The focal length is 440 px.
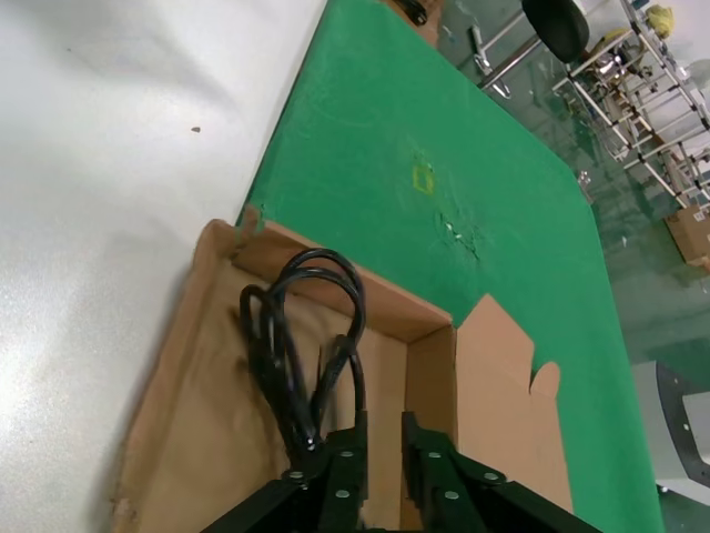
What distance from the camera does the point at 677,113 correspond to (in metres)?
4.088

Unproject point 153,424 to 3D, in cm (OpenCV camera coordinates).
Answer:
(-9.9, 7.6, 21.0)

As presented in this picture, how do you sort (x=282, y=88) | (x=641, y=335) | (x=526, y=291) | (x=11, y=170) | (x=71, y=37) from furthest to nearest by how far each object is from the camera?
1. (x=641, y=335)
2. (x=526, y=291)
3. (x=282, y=88)
4. (x=71, y=37)
5. (x=11, y=170)

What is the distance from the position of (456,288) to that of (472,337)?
10.4 cm

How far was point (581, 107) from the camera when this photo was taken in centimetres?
414.6

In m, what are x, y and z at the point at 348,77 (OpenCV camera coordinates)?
(-0.010, -0.220, 0.496)

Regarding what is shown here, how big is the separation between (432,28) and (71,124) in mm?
1571

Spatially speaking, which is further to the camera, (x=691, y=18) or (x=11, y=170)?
(x=691, y=18)

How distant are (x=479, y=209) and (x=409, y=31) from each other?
299 mm

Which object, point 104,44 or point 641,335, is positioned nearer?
point 104,44

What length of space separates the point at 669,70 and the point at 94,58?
446.4 centimetres

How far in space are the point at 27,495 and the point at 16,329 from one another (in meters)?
0.082

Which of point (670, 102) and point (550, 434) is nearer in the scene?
point (550, 434)

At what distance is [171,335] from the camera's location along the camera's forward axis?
0.223 meters

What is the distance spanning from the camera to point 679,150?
4.520 metres

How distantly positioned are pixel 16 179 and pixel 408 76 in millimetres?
475

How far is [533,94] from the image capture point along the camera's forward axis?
3.590 m

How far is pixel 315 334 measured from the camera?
326mm

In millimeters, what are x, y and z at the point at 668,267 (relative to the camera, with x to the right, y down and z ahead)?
(2732, -18, 3778)

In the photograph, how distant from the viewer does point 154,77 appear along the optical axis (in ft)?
1.124

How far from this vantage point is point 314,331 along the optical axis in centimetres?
32.7

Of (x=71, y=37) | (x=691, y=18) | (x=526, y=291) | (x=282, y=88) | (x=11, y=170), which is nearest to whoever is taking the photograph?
(x=11, y=170)

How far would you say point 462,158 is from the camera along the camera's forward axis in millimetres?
584
